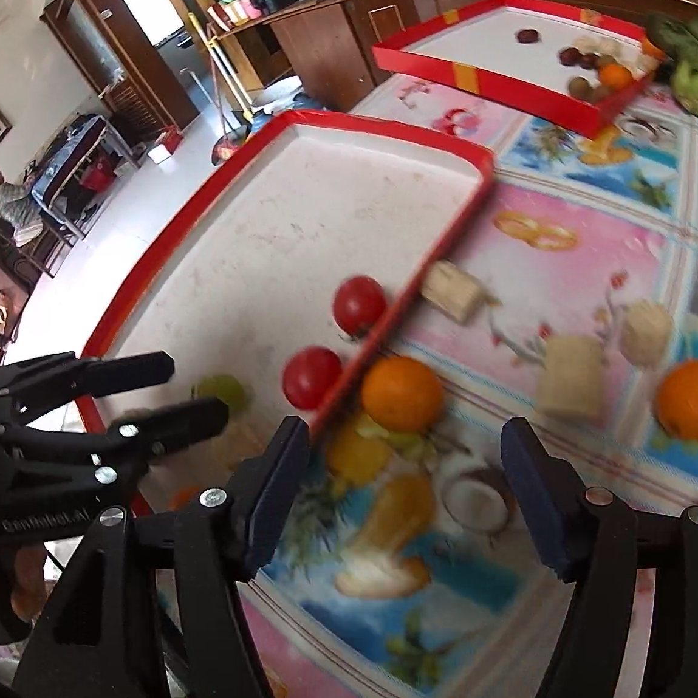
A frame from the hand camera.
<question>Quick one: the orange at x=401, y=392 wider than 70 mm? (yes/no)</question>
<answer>no</answer>
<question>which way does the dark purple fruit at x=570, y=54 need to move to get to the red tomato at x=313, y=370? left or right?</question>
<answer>left</answer>
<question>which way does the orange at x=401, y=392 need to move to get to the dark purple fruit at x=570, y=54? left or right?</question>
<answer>right</answer>
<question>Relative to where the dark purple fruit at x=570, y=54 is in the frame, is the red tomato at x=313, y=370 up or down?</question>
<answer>down</answer>
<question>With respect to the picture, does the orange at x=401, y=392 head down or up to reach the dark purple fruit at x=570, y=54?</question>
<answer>up</answer>
